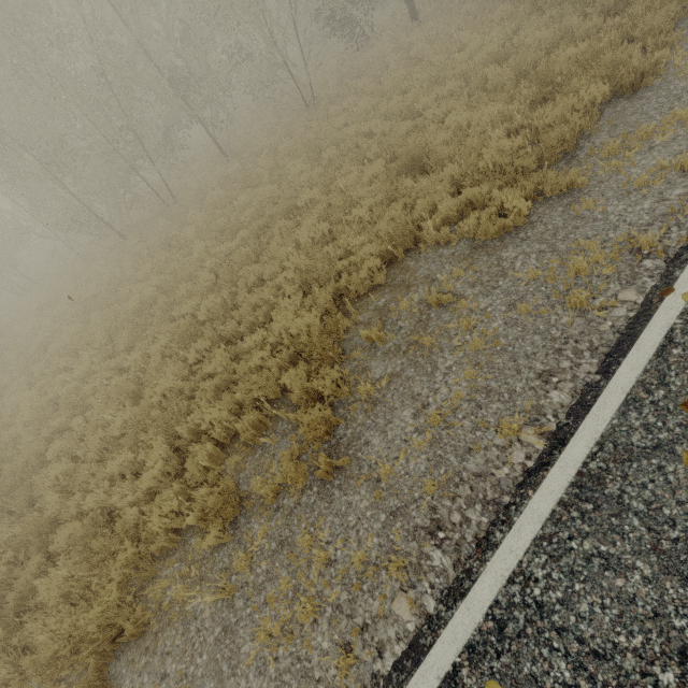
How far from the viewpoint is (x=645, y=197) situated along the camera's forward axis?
4543mm

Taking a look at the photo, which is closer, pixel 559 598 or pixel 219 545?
pixel 559 598

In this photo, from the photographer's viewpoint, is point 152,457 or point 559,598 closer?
point 559,598

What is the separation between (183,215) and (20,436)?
31.9 ft

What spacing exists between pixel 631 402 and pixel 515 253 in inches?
106

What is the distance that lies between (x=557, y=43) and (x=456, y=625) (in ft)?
37.4

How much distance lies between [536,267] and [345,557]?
434 centimetres

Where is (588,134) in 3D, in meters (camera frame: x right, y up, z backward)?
(4.16, 3.56, -5.86)

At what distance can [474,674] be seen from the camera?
2527 millimetres

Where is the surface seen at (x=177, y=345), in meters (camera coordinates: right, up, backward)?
(-3.68, -0.04, -7.61)

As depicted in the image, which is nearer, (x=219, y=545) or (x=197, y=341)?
(x=219, y=545)

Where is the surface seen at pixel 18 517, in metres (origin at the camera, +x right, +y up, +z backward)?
(-6.75, -3.61, -7.14)

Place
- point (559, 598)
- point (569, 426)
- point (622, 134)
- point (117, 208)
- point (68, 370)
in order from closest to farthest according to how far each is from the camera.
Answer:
point (559, 598), point (569, 426), point (622, 134), point (68, 370), point (117, 208)

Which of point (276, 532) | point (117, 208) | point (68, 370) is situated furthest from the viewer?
point (117, 208)

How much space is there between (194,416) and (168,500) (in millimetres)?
1362

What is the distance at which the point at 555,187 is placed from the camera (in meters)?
5.26

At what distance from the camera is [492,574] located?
2.83 meters

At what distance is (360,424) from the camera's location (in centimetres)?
452

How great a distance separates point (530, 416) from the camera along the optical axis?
3549 mm

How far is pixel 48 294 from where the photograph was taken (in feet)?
60.0

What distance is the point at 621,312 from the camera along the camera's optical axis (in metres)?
3.74

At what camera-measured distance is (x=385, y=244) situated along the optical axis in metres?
6.38

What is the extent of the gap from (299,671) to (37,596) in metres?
5.27
